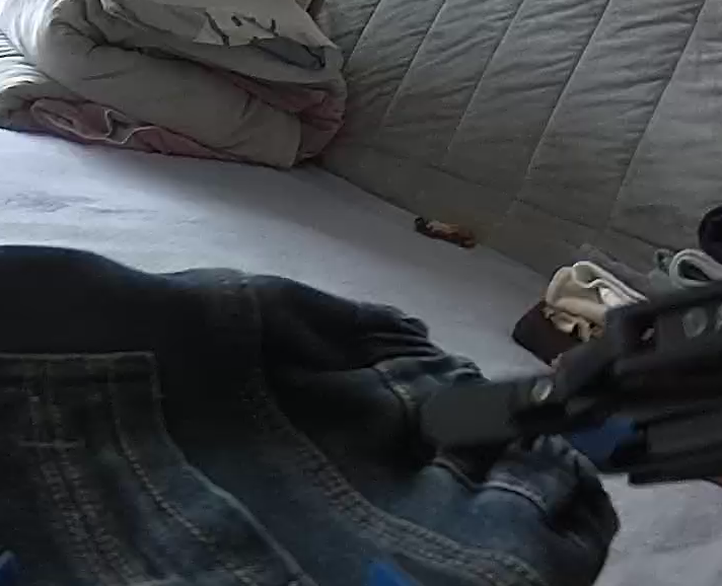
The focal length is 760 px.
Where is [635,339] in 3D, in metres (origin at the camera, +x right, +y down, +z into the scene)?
(0.062, 0.009, 0.163)

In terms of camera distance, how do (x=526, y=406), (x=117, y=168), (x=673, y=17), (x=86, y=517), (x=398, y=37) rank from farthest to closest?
(x=398, y=37) → (x=673, y=17) → (x=117, y=168) → (x=526, y=406) → (x=86, y=517)

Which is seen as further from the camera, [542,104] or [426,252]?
[542,104]

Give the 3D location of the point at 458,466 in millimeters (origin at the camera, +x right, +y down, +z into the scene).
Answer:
(28, 46, 202)

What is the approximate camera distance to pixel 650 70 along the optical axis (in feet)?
3.113

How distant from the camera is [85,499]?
5.85 inches

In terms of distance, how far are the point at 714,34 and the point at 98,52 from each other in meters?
0.813

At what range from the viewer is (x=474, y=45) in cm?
113.2

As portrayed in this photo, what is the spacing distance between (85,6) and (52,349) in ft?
2.730

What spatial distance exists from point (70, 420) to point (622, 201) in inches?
34.93

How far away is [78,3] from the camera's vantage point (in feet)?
2.816

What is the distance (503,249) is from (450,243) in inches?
3.28

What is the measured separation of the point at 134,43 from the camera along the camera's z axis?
3.046 feet

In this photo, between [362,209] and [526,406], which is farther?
[362,209]

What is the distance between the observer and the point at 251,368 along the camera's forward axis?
199mm

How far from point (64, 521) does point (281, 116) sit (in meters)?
1.055

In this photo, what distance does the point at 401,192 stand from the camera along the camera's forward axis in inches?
45.55

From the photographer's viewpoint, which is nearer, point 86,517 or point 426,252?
point 86,517

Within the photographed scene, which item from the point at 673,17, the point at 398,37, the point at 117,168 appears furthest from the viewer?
the point at 398,37

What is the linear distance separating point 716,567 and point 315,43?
2.939ft

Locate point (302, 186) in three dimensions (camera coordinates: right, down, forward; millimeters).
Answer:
(-79, -150, 1057)

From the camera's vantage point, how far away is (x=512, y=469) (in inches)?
7.89

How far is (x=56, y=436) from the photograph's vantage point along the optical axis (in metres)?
0.158
